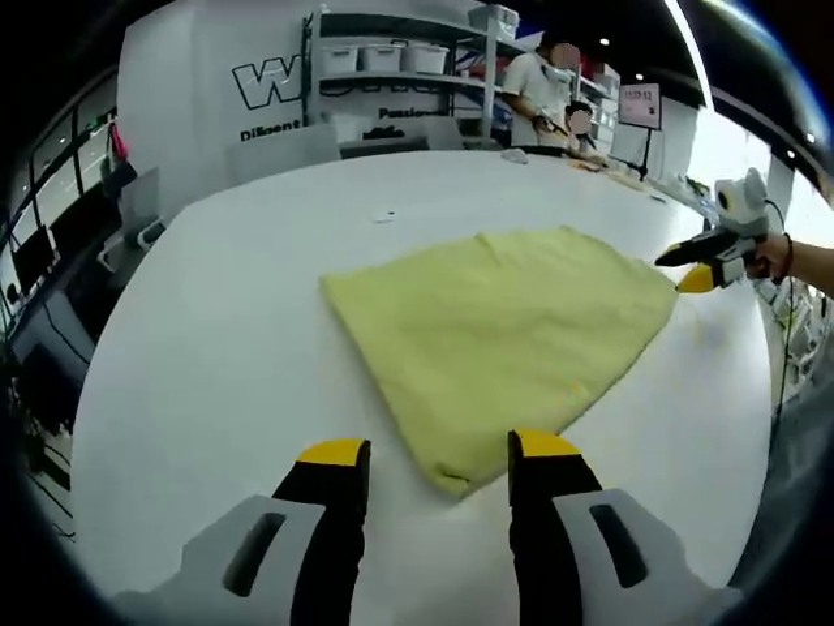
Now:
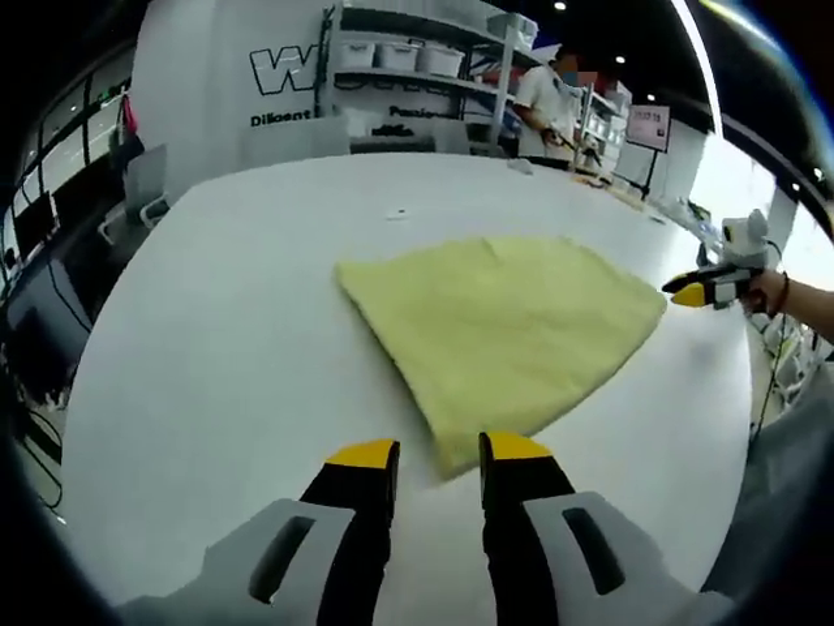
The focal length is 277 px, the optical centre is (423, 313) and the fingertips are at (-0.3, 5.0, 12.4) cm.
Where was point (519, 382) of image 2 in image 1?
[520, 392]
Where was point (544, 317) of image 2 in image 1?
[547, 315]
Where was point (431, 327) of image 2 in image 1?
[423, 338]
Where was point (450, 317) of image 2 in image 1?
[443, 324]
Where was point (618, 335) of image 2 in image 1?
[628, 328]
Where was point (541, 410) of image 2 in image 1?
[546, 420]
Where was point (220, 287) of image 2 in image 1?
[209, 309]
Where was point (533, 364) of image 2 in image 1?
[535, 370]
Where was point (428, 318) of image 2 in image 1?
[419, 328]
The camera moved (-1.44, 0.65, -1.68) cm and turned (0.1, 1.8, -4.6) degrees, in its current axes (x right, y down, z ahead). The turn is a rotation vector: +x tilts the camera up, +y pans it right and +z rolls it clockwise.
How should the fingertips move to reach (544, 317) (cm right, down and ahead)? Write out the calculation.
Match in image 1: (547, 315)
Lens distortion: small
With the camera's turn undone = (547, 315) rotated by (-0.1, -1.8, 4.6) degrees = (536, 325)
Shift in x = 536 - 544 = -8 px, too small to triangulate
Depth ~ 23.4 cm
Right of the camera ~ 10.9 cm
Down from the camera ~ 0.4 cm
From the fingertips = (right, down, depth) - fingertips = (10.9, 0.4, 23.4) - (-0.3, 5.0, 12.4) = (11.2, -4.6, 11.0) cm
Would closing now pinch that exact spot? no
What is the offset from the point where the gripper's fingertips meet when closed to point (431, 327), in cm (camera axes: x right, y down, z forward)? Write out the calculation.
Match in image 1: (423, 338)
Lens distortion: small
With the camera's turn undone = (423, 338) rotated by (-0.1, -1.8, 4.6) degrees = (412, 338)
Shift in x = 412 - 431 = -19 px
Pixels from centre = 412 - 423 = -11 px
Depth = (focal length * move right - pixels from centre * move ahead) / shift = (277 * (-1.44) - (-11) * (-1.68)) / (-19) = (-398.88 - 18.48) / (-19) = -417.36 / (-19) = 22.0 cm
Right of the camera = (x - centre x) * depth / focal length = (431 - 423) * 22.0 / 277 = 0.6 cm
Down from the camera = (y - centre y) * depth / focal length = (327 - 313) * 22.0 / 277 = 1.1 cm
From the fingertips = (right, down, depth) - fingertips = (0.6, 1.1, 22.0) - (-0.3, 5.0, 12.4) = (0.9, -3.9, 9.6) cm
Would closing now pinch that exact spot? no
